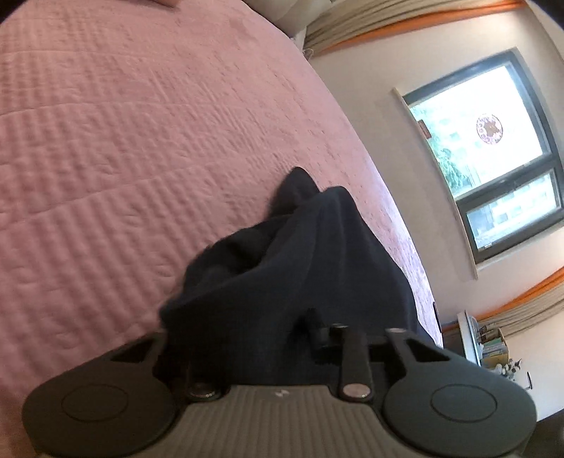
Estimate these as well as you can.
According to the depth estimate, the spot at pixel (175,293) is 15 cm from the camera.
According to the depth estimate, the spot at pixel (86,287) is 10 cm from the camera.
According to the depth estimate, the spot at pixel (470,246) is 172 cm from the camera.
